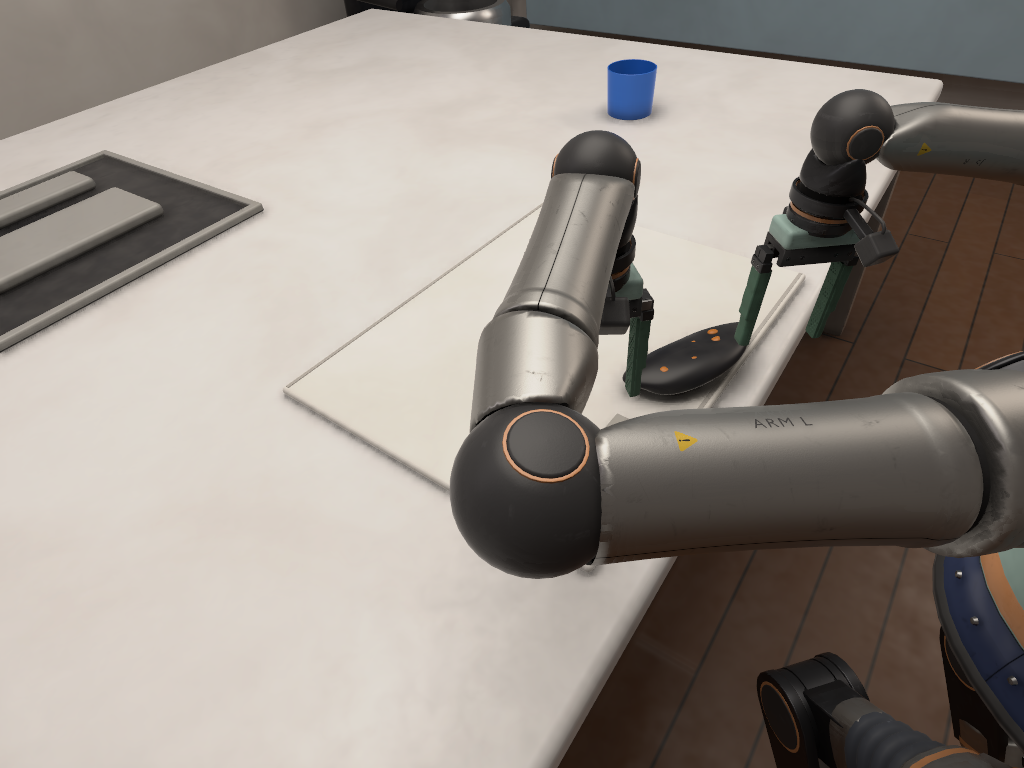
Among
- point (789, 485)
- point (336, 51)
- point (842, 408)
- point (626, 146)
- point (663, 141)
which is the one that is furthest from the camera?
point (336, 51)

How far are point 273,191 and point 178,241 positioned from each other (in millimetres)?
232

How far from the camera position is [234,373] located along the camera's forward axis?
91.9cm

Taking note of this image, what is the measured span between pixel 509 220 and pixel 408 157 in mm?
371

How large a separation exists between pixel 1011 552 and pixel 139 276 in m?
1.223

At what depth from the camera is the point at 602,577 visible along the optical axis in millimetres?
654

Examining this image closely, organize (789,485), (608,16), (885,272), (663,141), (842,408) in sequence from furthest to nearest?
1. (608,16)
2. (885,272)
3. (663,141)
4. (842,408)
5. (789,485)

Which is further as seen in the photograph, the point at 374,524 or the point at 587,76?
the point at 587,76

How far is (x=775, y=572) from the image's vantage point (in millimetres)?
1465

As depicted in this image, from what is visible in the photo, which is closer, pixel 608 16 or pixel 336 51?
pixel 336 51

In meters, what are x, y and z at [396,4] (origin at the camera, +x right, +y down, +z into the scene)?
(-0.454, -1.492, 2.599)

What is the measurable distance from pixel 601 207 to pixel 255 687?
508 mm

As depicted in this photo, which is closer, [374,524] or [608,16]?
[374,524]

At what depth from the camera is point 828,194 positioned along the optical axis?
0.612 metres

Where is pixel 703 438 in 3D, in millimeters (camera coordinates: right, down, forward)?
(92, 26, 317)

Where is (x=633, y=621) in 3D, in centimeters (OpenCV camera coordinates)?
(11.6, 22.6, 62.9)

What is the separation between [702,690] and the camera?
4.220 ft

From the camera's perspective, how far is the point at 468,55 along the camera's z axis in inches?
76.43

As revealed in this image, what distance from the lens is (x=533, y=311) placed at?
365 mm

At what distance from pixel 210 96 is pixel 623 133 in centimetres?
114.3

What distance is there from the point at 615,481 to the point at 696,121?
4.564 ft

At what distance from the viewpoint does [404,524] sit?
71.4cm

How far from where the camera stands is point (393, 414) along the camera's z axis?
824mm
